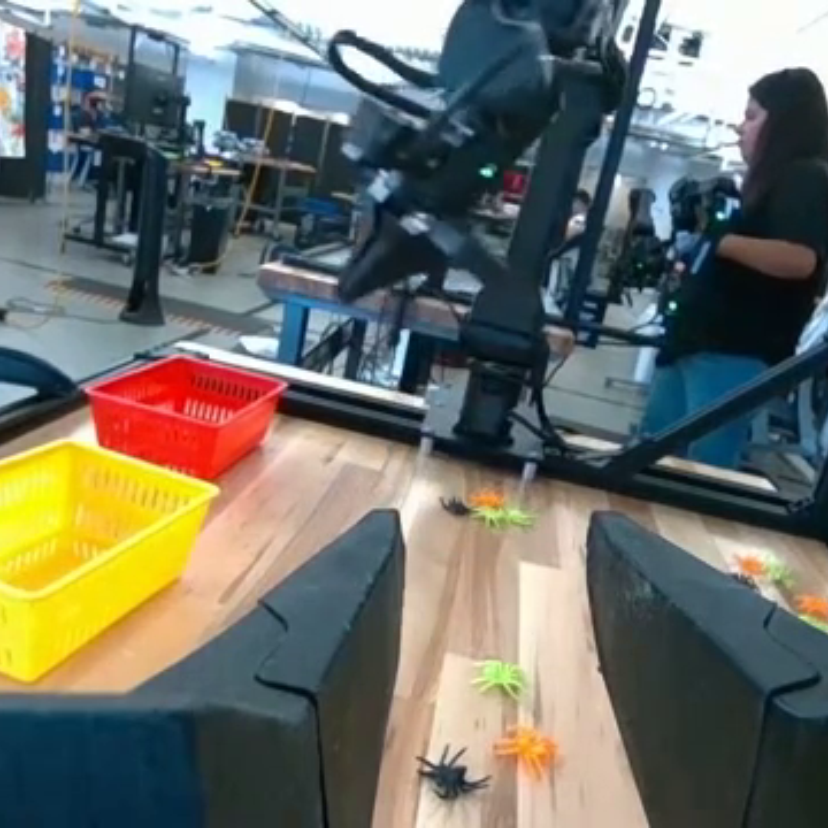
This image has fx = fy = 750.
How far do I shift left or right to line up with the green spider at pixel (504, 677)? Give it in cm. Right 2.9 centimetres
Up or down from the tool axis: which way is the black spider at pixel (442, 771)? Down
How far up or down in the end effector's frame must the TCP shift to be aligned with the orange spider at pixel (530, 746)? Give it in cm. Down 22.6 centimetres
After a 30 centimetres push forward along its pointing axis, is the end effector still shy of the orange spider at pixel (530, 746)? No
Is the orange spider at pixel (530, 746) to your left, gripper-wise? No
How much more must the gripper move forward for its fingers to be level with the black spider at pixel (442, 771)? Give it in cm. ~17.4 centimetres
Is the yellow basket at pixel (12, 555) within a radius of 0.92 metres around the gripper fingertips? Yes
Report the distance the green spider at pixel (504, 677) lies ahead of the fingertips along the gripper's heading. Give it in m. ~0.254 metres
